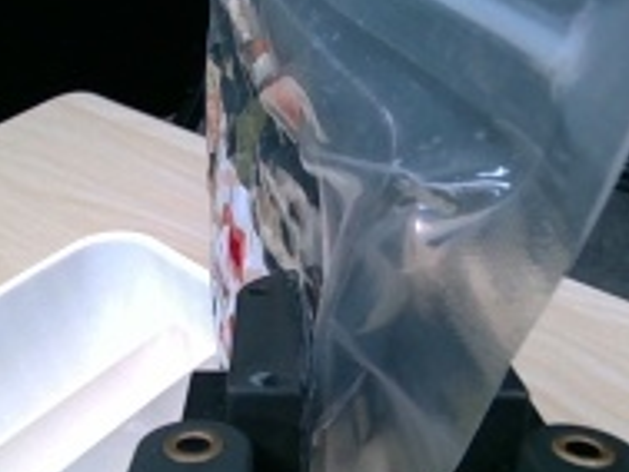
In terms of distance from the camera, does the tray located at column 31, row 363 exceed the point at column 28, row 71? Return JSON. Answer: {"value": false}
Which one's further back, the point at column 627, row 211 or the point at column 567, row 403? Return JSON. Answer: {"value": "point at column 627, row 211"}
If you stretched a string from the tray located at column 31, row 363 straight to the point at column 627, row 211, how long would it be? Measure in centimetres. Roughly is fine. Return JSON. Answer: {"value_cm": 143}
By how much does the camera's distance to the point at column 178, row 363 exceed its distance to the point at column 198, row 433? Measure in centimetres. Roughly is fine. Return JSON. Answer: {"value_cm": 22}
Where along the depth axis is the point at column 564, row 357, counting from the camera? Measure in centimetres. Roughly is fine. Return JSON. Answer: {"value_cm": 36}
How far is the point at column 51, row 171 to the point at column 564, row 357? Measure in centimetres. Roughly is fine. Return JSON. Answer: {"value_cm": 37}
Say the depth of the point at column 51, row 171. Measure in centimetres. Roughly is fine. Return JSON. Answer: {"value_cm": 52}
